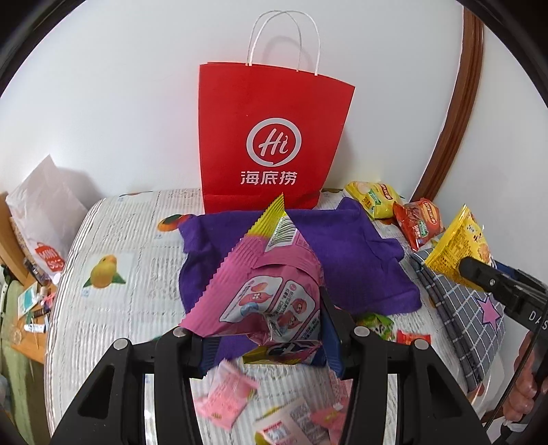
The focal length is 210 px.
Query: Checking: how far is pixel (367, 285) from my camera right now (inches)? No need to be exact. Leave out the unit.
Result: 12
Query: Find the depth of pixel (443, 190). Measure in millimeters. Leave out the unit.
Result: 521
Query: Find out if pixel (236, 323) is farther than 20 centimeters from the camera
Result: No
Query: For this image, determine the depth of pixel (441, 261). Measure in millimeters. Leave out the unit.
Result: 147
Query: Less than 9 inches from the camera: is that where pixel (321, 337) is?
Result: Yes
